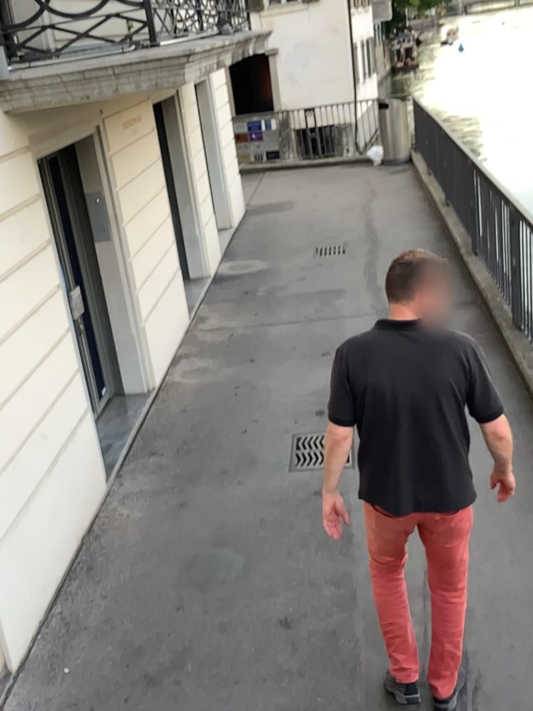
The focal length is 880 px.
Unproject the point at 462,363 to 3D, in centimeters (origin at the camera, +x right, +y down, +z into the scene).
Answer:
(66, 3, 303)

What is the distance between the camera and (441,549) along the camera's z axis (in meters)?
3.31

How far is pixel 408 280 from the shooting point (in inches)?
120

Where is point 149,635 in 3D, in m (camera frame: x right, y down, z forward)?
(-0.56, 1.35, 4.21)

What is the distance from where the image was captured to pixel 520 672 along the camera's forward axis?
371 centimetres

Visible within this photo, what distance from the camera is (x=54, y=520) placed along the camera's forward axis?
4789 mm

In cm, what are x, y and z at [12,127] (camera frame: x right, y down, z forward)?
(-135, -121, 463)

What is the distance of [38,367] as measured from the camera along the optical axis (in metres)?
4.75

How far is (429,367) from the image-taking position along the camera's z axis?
9.89 ft

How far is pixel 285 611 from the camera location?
428 centimetres

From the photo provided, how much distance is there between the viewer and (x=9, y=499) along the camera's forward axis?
426 cm

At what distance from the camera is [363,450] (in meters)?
3.22
